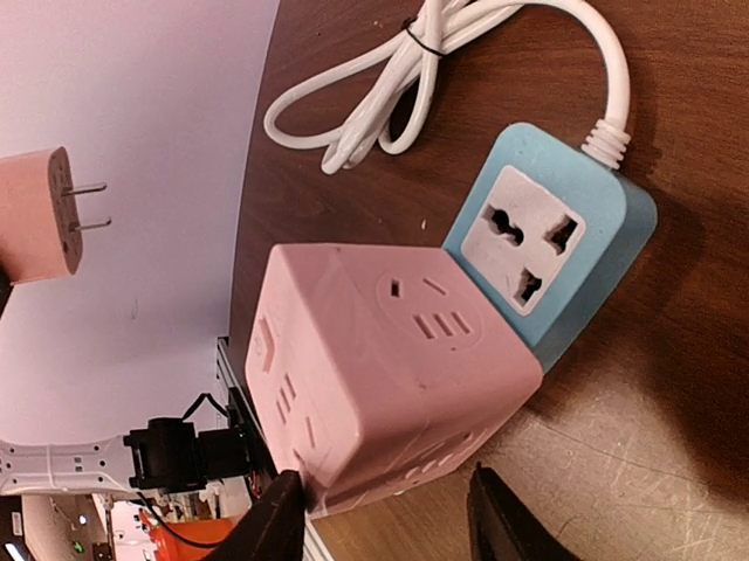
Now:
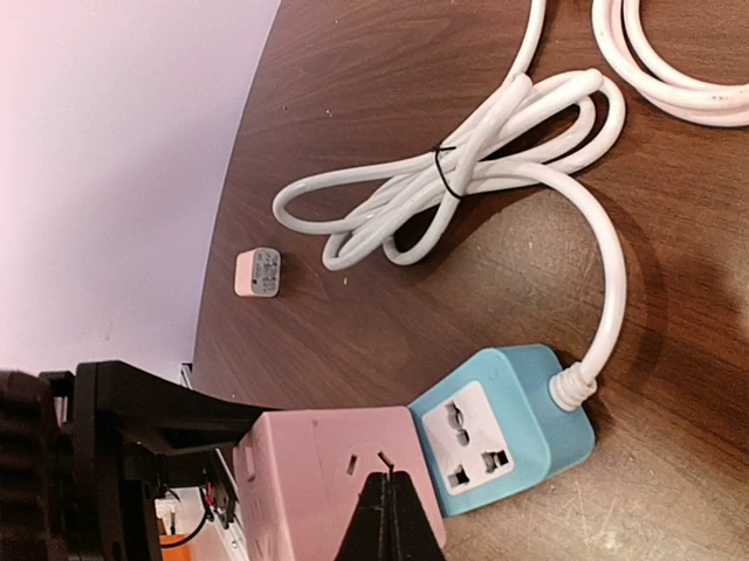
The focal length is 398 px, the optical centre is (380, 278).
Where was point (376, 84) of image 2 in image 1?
out of view
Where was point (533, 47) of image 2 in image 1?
out of view
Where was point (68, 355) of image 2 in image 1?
[92, 340]
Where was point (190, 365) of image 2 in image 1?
[226, 338]
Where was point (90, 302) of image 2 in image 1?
[111, 279]
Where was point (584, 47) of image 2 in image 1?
out of view
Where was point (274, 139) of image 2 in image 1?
[307, 71]
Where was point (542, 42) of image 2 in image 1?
out of view
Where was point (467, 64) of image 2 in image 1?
out of view
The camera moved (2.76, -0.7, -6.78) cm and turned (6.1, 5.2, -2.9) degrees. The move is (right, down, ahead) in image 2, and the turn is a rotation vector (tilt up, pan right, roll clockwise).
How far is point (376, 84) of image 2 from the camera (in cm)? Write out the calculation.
In image 1: out of view, so can't triangulate
Depth ≈ 26.5 cm
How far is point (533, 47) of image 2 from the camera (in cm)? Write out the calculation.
In image 1: out of view, so can't triangulate
Depth ≈ 15.9 cm
